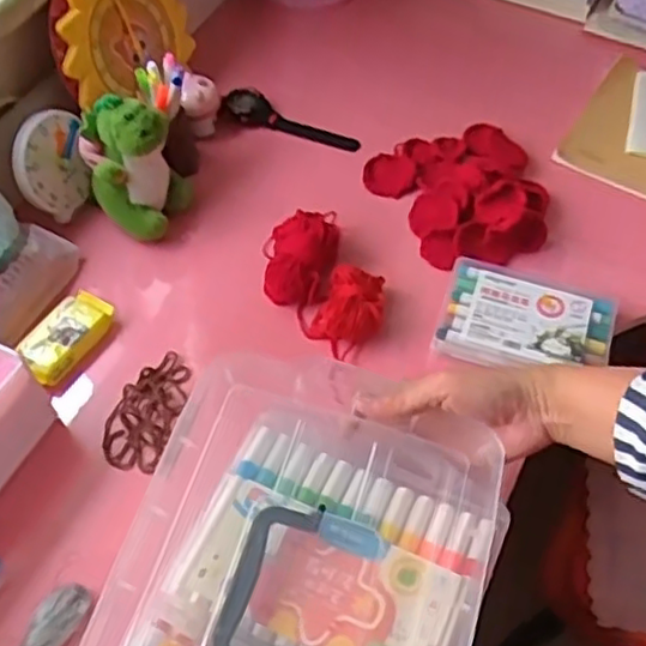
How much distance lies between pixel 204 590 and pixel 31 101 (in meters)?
0.488

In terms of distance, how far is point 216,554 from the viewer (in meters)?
0.493

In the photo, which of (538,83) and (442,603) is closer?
(442,603)

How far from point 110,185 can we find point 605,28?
23.83 inches

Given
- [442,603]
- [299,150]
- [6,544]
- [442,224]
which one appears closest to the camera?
[442,603]

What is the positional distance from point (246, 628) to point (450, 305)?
328 mm

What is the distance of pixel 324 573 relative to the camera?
48.6 centimetres

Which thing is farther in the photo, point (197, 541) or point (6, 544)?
point (6, 544)

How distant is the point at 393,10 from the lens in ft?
3.172

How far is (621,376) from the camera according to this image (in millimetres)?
476

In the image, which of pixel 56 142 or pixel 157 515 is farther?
pixel 56 142

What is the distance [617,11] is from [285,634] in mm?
790

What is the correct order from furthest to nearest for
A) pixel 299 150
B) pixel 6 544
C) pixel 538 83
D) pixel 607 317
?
pixel 538 83, pixel 299 150, pixel 607 317, pixel 6 544

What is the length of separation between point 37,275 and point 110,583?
1.079 feet

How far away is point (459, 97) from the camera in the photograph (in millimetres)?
1024

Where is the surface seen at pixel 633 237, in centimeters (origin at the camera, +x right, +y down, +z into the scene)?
(40.0, -11.0, 100.4)

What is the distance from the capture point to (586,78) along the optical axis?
93.9cm

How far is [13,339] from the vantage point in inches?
26.48

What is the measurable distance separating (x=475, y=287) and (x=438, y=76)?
432 millimetres

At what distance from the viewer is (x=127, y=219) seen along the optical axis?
0.731m

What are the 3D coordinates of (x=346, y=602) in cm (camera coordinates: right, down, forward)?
(1.5, 17.2, 47.5)

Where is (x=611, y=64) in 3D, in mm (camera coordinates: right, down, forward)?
(339, -303, 920)

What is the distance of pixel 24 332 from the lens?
67.9 centimetres
